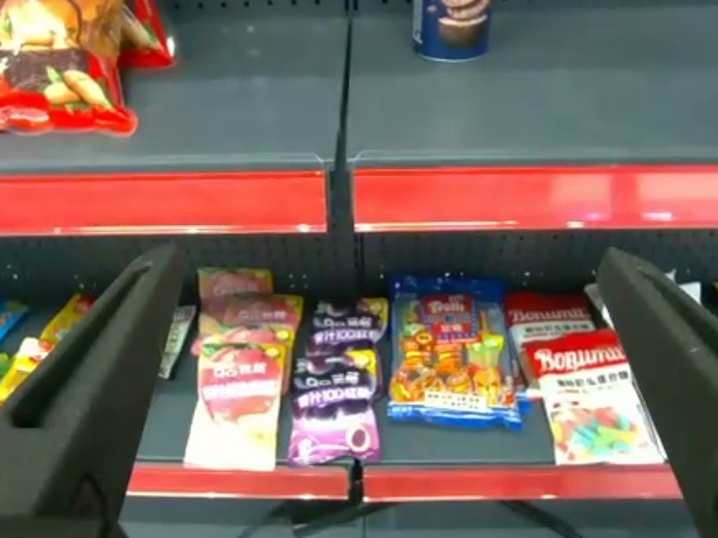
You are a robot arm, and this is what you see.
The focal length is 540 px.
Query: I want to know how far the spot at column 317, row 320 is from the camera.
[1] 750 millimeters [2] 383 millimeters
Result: 1
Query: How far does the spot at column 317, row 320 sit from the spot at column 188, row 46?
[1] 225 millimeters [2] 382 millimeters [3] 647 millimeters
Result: 2
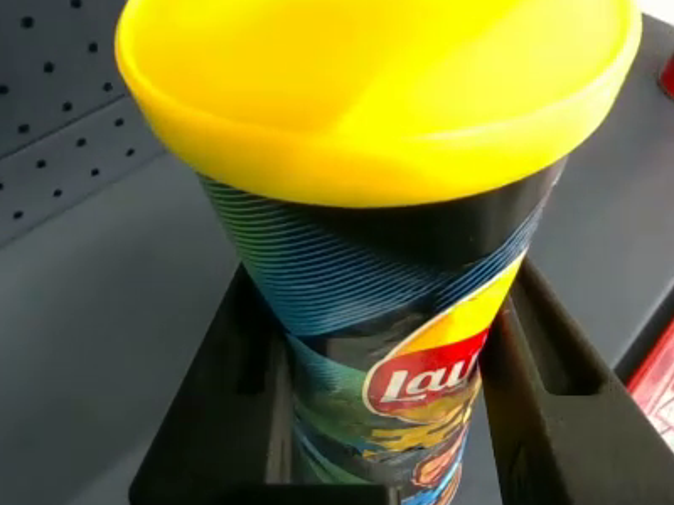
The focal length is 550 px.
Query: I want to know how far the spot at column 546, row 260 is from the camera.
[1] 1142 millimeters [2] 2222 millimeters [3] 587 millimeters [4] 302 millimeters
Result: 4
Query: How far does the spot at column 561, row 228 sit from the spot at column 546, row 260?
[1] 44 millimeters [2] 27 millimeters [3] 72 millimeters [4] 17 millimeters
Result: 2
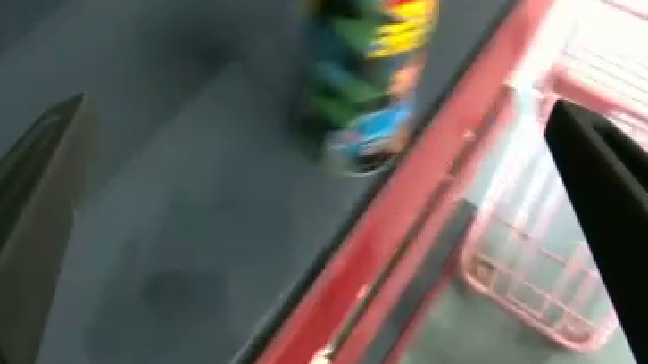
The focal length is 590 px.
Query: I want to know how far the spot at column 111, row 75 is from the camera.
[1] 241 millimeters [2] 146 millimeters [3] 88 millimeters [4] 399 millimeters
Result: 4
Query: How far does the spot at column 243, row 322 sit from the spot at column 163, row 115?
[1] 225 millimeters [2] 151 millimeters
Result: 2
